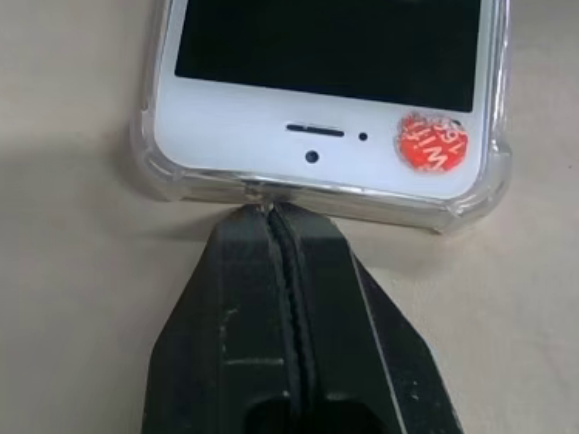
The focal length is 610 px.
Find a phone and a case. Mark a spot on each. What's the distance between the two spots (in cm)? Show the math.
Phone: pixel (331, 54), depth ≈ 10.6 cm
Case: pixel (176, 183), depth ≈ 10.2 cm
Difference across the image ≈ 3.5 cm
Depth difference = 10.6 - 10.2 = 0.4 cm
Total distance = √(difference across the image² + depth difference²) = √(3.5² + 0.4²) = 3.5 cm
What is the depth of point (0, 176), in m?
0.106
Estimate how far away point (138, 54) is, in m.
0.111
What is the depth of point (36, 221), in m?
0.104
